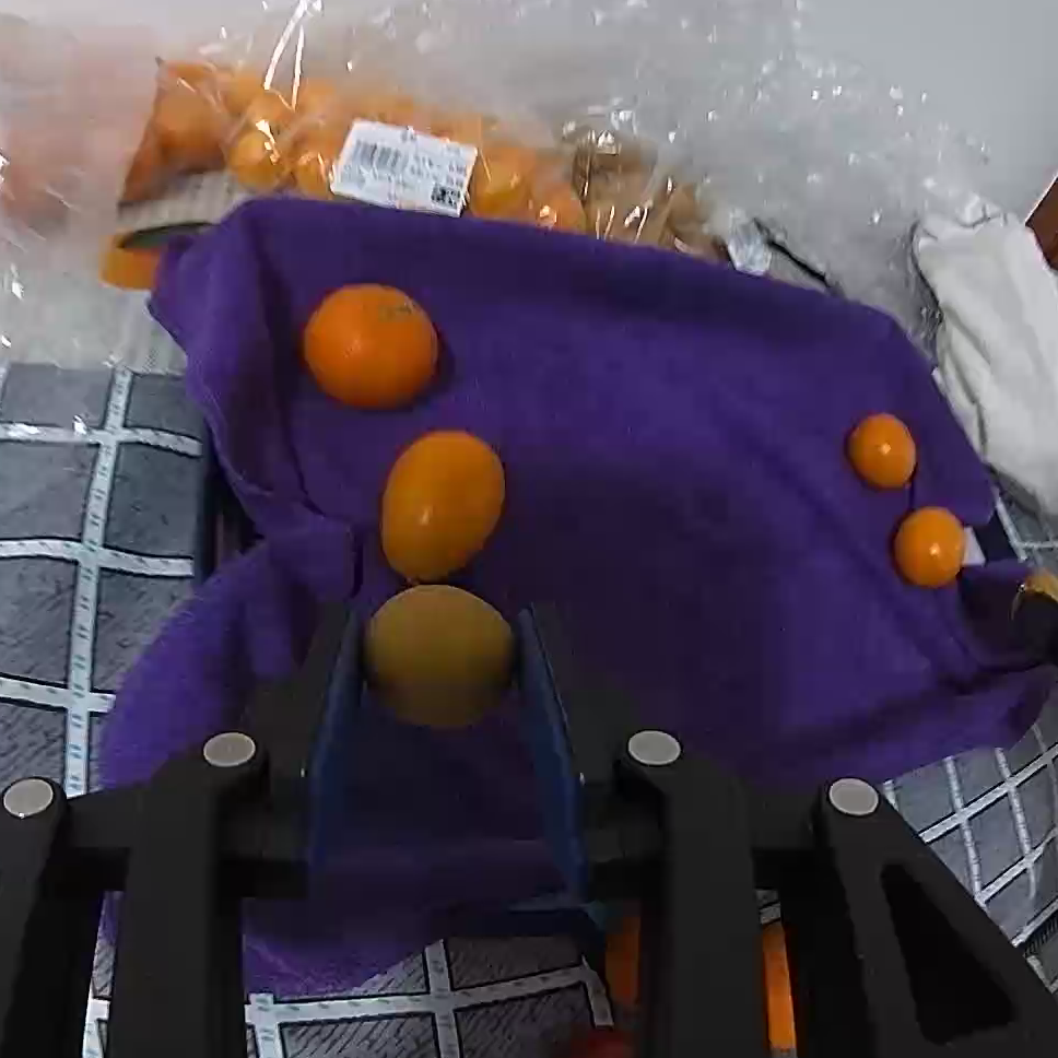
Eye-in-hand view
Would the round orange near column 930, row 539 appear on the right or left if this photo were shown mirrored?
(A) right
(B) left
Answer: B
If the photo were rotated 180 degrees, which side would the small orange near column 366, row 337 end up on, left or right?
(A) right
(B) left
Answer: A
Is it wrong to say the round orange near column 930, row 539 isn't to the left of the small orange near column 366, row 337?
(A) no
(B) yes
Answer: A
